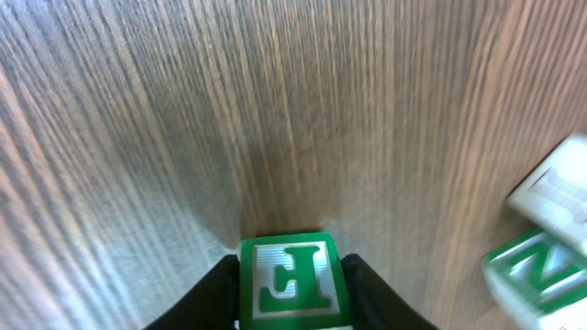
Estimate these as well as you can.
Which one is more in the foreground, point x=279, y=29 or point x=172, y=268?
point x=279, y=29

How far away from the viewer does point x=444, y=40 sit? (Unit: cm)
8.2

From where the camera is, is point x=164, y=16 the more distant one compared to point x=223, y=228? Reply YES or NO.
NO

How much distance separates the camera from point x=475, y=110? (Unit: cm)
9.4

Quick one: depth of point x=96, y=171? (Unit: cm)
8.3

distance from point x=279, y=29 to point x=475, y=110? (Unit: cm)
6.7

